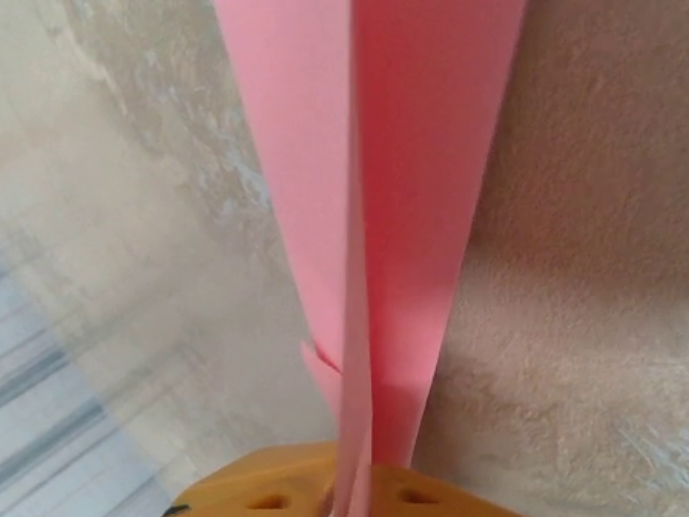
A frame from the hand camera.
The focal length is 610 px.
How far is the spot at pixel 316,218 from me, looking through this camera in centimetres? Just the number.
13.3
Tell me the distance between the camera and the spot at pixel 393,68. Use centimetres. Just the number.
9.3
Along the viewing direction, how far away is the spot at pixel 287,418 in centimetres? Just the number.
23.1
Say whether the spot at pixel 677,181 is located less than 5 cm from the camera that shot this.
no
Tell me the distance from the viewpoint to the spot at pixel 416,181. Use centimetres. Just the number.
10.1
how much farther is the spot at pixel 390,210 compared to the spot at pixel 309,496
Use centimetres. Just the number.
2.8
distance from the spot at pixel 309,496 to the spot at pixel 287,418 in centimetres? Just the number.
15.4
